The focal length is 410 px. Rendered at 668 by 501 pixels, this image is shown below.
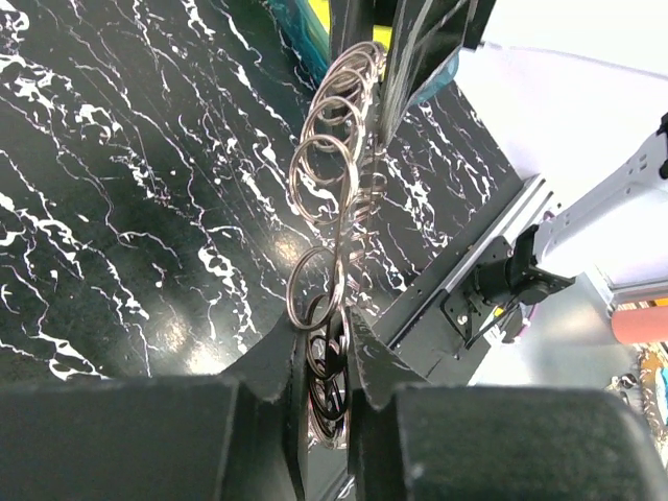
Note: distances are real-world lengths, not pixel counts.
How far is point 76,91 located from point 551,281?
0.584 m

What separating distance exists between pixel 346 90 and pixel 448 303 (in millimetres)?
478

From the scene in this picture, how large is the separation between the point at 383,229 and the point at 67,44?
42.7 centimetres

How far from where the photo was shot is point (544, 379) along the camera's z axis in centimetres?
66.0

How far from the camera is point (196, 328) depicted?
42.1 cm

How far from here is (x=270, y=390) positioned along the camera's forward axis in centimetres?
6.8

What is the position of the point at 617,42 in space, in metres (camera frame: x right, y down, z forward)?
(0.177, -0.133, 0.252)

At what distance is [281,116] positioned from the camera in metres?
0.540

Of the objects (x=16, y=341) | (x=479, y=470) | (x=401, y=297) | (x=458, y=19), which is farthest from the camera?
(x=401, y=297)

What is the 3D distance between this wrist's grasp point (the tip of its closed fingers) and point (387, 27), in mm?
140

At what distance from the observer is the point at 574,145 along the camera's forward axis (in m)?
0.737

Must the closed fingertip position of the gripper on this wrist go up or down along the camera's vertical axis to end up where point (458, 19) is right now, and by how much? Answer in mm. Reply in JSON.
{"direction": "up", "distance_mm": 132}

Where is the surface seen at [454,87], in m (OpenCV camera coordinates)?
(0.218, -0.306, 0.740)

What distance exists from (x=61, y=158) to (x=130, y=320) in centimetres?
17.6

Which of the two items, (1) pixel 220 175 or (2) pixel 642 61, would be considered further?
(1) pixel 220 175

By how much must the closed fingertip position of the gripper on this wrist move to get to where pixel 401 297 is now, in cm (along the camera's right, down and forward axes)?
(9.3, 4.1, 41.6)

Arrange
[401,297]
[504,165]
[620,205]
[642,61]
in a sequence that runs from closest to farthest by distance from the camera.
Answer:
1. [642,61]
2. [620,205]
3. [401,297]
4. [504,165]

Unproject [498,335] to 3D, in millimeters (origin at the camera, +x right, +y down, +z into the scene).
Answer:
(255, 127, 634)

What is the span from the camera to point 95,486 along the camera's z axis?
0.030 meters

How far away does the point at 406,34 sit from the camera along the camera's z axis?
0.507 feet

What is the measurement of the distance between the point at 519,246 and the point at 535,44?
33.3cm

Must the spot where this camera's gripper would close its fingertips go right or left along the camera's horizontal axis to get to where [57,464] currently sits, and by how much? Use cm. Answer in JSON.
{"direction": "left", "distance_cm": 1.9}

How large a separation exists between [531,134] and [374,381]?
0.826 metres

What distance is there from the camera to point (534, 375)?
0.654m

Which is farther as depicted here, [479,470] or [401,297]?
[401,297]

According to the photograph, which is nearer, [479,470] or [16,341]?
[479,470]

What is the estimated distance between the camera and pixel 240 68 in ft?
1.730
